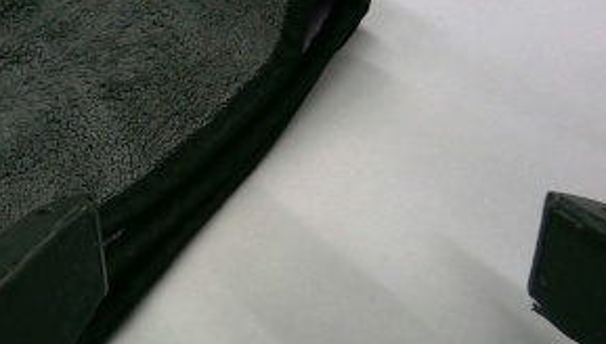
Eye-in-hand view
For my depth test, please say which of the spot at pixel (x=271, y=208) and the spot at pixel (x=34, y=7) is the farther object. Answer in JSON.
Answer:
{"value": "spot at pixel (x=34, y=7)"}
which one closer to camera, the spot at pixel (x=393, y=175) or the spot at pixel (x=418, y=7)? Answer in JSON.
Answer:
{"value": "spot at pixel (x=393, y=175)"}
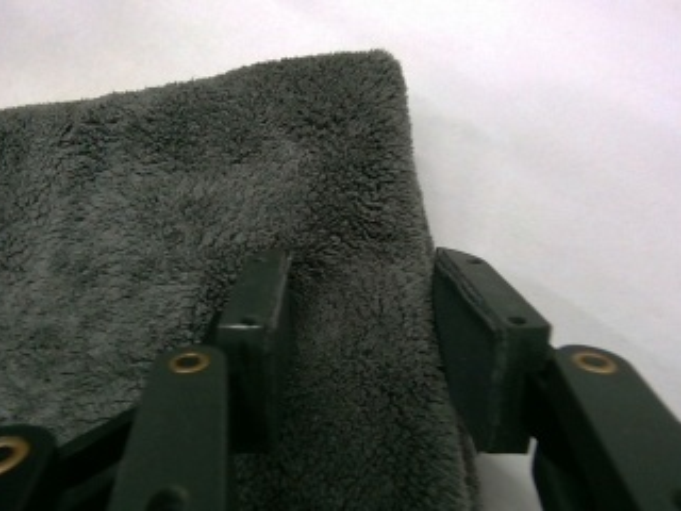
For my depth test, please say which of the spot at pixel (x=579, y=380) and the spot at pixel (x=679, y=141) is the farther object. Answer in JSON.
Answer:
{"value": "spot at pixel (x=679, y=141)"}
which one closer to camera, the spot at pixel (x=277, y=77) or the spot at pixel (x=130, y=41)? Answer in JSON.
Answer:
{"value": "spot at pixel (x=277, y=77)"}
